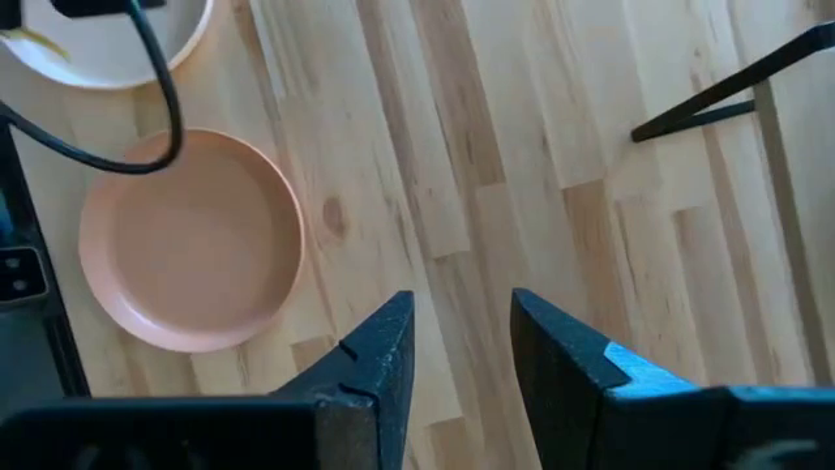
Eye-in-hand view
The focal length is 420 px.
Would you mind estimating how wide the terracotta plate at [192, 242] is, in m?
0.189 metres
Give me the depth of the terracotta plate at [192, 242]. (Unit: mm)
366 millimetres
